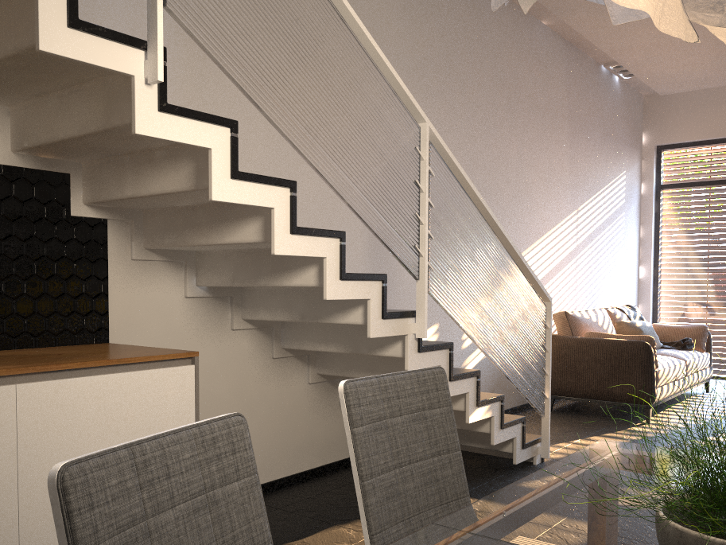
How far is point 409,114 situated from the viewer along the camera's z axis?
319 centimetres

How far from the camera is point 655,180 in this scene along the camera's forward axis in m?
9.11

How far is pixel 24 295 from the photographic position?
2720mm

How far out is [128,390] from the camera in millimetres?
2402

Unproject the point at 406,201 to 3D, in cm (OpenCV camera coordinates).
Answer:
(19, -31, 317)

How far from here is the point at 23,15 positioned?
6.70 ft

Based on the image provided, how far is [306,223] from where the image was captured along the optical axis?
4.06 meters

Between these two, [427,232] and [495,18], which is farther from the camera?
[495,18]

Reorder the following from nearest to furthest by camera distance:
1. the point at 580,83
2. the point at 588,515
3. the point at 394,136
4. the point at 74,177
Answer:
the point at 588,515
the point at 74,177
the point at 394,136
the point at 580,83

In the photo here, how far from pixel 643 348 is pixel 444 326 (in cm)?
179

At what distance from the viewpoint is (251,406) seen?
370 cm

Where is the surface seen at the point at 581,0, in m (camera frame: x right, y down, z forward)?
(1.75, -2.17, 5.83)

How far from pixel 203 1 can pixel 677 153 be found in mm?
8126

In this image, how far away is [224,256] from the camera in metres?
3.26

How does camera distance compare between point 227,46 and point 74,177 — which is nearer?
point 227,46

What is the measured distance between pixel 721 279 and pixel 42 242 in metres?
8.17

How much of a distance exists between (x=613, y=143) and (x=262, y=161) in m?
5.69

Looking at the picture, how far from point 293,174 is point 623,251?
19.1ft

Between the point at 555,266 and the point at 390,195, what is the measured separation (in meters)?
4.25

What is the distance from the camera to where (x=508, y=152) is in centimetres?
611

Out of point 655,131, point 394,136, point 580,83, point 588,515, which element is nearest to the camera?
point 588,515

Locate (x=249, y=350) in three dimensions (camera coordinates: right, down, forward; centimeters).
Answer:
(-60, 41, 369)

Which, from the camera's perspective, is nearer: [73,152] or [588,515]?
[588,515]
